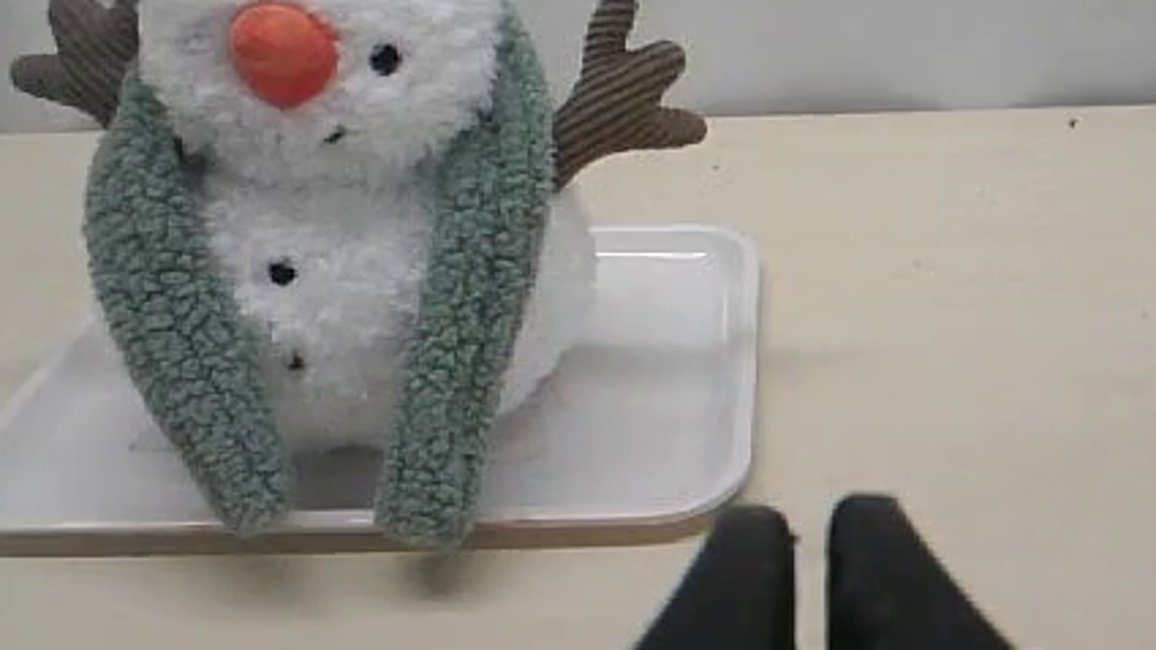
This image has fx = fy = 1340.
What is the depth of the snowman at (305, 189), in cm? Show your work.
True size ≈ 19.2 cm
Endpoints: (57, 44), (571, 344)
Size in pixels = √((571 − 57)² + (344 − 44)²) = 595 px
Depth = focal length × true size ÷ size in pixels = 1340 × 19.2 ÷ 595 = 43.2 cm
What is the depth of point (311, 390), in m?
0.407
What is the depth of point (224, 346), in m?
0.385
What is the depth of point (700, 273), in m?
0.563
